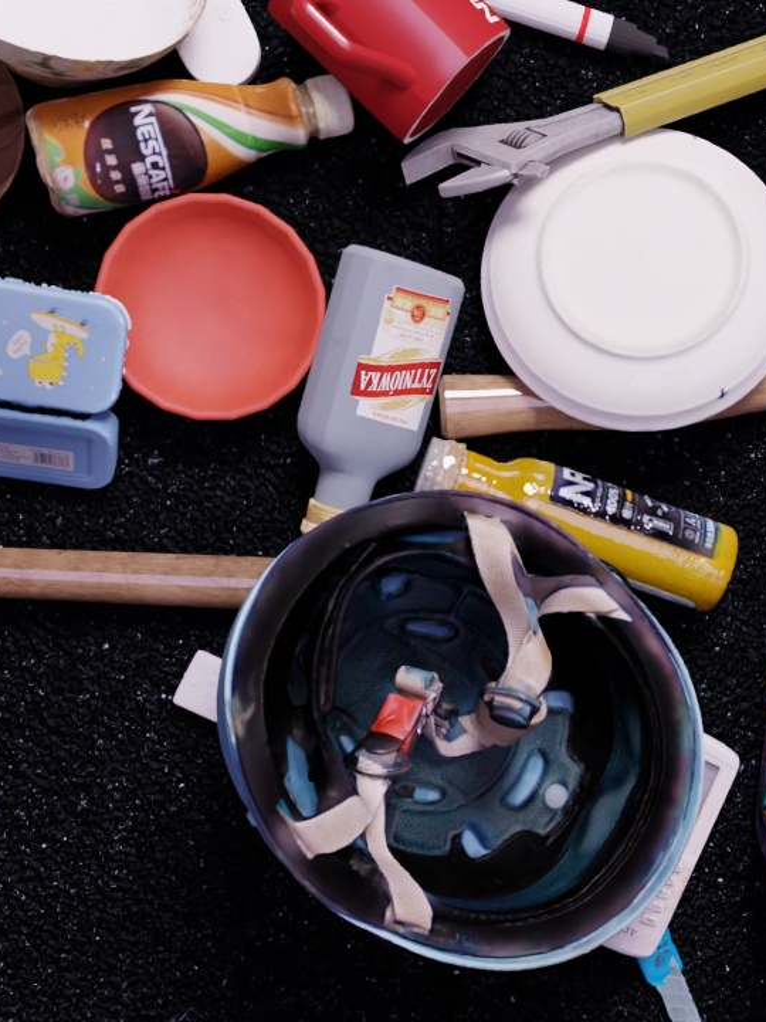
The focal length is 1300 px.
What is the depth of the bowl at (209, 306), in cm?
72.2
